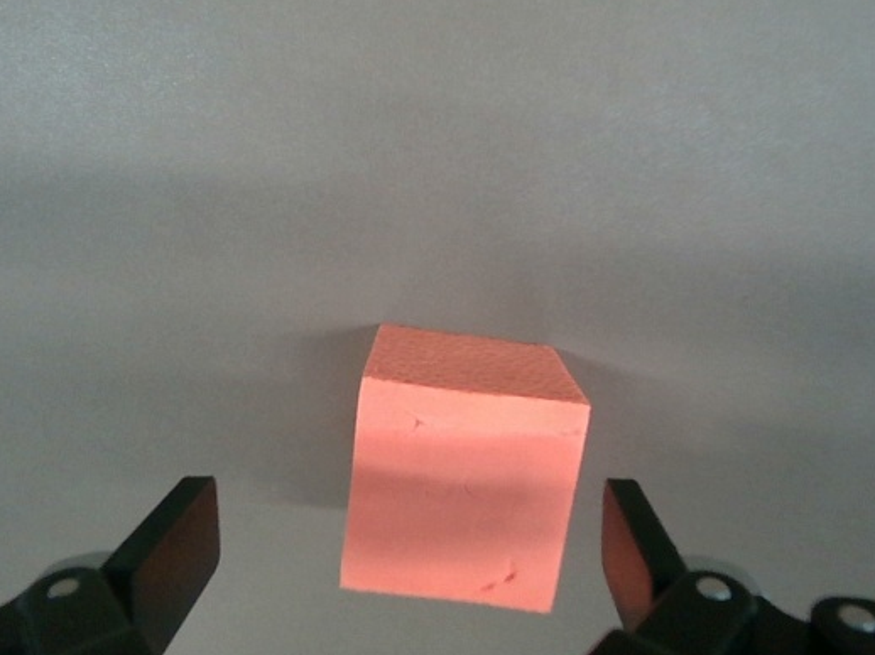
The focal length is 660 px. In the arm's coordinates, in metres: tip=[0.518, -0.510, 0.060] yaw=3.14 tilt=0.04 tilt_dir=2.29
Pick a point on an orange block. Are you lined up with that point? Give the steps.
Orange block: pixel (463, 473)
Spot straight below the gripper: (410, 513)
Error right in the image ≈ 0.014 m
Error up in the image ≈ 0.010 m
Image right, in the arm's axes = (cos(yaw), sin(yaw)) = (cos(3.14), sin(3.14)) = (-1.000, 0.002)
Image up, in the arm's axes = (-sin(yaw), cos(yaw)) = (-0.002, -1.000)
Move = error right · image right + error up · image up = 0.014 · (-1.000, 0.002) + 0.010 · (-0.002, -1.000) = (-0.014, -0.010) m
New position = tip + move = (0.518, -0.510) + (-0.014, -0.010) = (0.504, -0.520) m
Length of the move = √((-0.014)² + (-0.010)²) = 0.017 m
Lined up (within 0.02 m)? 0.017 < 0.02, so yes
